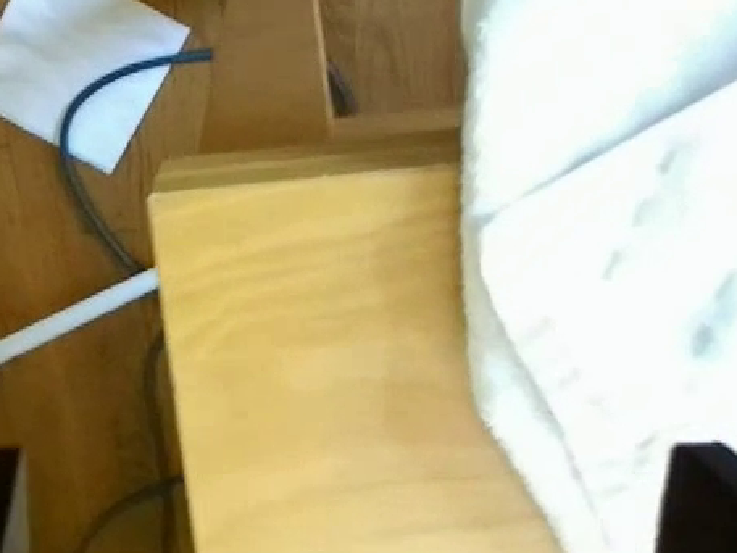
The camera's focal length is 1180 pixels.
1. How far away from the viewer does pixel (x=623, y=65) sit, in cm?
I'd say 39.6 centimeters.
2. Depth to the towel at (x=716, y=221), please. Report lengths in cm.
The towel at (x=716, y=221) sits about 39.9 centimeters away.
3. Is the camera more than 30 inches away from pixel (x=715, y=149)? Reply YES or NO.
NO.
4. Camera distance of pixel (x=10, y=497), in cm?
The depth is 13.3 centimeters.
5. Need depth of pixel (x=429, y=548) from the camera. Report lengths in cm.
I'd say 47.1 centimeters.
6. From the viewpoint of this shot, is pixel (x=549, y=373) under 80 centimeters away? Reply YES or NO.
YES.
